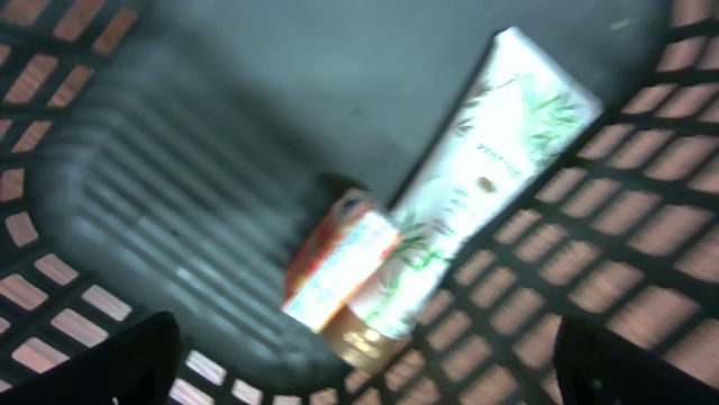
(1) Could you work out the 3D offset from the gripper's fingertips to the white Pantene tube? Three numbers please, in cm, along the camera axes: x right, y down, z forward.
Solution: (9.9, -8.8, 11.6)
